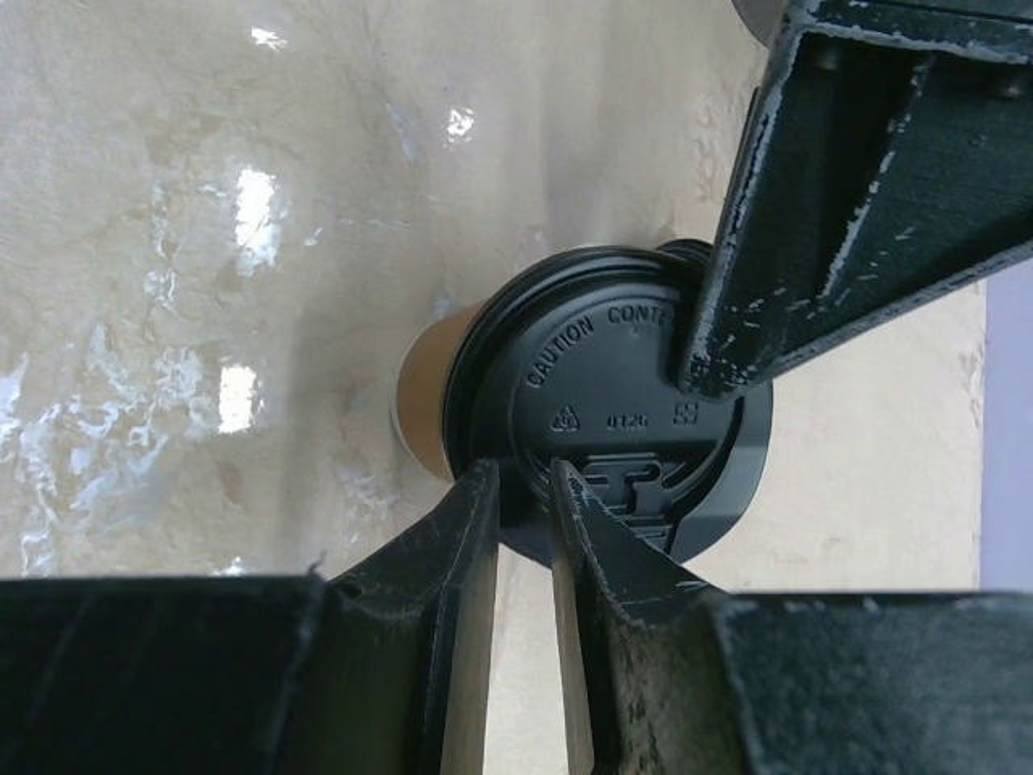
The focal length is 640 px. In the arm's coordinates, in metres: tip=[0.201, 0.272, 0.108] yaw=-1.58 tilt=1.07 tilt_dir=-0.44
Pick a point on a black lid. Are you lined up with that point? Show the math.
Black lid: at (560, 372)
Spot straight below the gripper: (511, 472)
Offset right in the image ≈ 0.009 m
Offset up in the image ≈ 0.024 m
Image right, in the arm's axes = (cos(yaw), sin(yaw)) = (cos(-1.58), sin(-1.58)) = (-0.009, -1.000)
Image up, in the arm's axes = (-sin(yaw), cos(yaw)) = (1.000, -0.009)
Move = offset right · image right + offset up · image up = 0.009 · (-0.009, -1.000) + 0.024 · (1.000, -0.009) = (0.024, -0.009) m
New position = tip + move = (0.201, 0.272) + (0.024, -0.009) = (0.225, 0.263) m
Distance to move = √(0.024² + (-0.009)²) = 0.026 m
Lined up (within 0.02 m)? 0.026 ≥ 0.02, so no
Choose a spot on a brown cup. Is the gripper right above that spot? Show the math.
Brown cup: at (428, 362)
Spot straight below the gripper: (511, 472)
Offset right in the image ≈ 0.014 m, after correcting for the viewing angle (in raw pixels, the point is left of the landing spot)
Offset up in the image ≈ 0.032 m
Image right, in the arm's axes = (cos(yaw), sin(yaw)) = (cos(-1.58), sin(-1.58)) = (-0.009, -1.000)
Image up, in the arm's axes = (-sin(yaw), cos(yaw)) = (1.000, -0.009)
Move = offset right · image right + offset up · image up = 0.014 · (-0.009, -1.000) + 0.032 · (1.000, -0.009) = (0.032, -0.014) m
New position = tip + move = (0.201, 0.272) + (0.032, -0.014) = (0.233, 0.258) m
Distance to move = √(0.032² + (-0.014)²) = 0.035 m
Lined up (within 0.02 m)? 0.035 ≥ 0.02, so no
